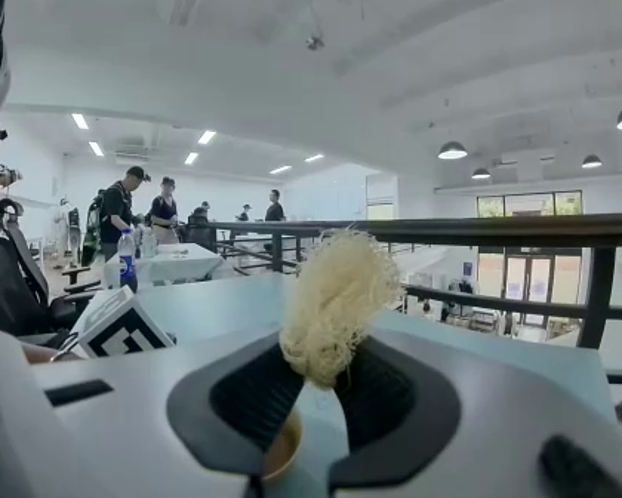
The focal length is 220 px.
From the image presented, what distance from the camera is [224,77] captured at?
2326 millimetres

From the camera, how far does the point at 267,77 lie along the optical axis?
266.8 centimetres

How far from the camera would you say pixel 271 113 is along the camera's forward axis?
289.5 cm

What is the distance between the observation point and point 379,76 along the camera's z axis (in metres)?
3.240

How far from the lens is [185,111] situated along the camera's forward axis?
2.201 m

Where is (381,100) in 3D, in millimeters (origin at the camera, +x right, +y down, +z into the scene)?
(1496, -3112, 3959)

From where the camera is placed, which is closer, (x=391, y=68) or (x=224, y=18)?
(x=224, y=18)

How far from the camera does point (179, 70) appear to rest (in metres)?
1.973

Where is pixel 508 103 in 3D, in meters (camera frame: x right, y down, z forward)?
(4.069, -2.821, 3.022)

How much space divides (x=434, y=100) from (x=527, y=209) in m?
4.296

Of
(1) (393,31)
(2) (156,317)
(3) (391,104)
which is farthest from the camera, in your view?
(3) (391,104)

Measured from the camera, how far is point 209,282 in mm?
973

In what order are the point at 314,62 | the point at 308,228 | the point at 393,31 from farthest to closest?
the point at 314,62 → the point at 393,31 → the point at 308,228

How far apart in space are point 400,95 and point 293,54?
237.4cm

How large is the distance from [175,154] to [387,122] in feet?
19.527

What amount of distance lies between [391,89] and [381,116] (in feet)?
2.454

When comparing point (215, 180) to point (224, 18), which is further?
point (215, 180)

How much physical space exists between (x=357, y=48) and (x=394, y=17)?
786 mm

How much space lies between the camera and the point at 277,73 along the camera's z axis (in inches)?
107.64

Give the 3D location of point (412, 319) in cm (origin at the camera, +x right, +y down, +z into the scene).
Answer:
(28.0, 20.3, 59.4)

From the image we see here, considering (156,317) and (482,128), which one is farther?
(482,128)

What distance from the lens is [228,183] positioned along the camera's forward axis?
6.174 m

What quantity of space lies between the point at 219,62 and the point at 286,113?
3.980ft
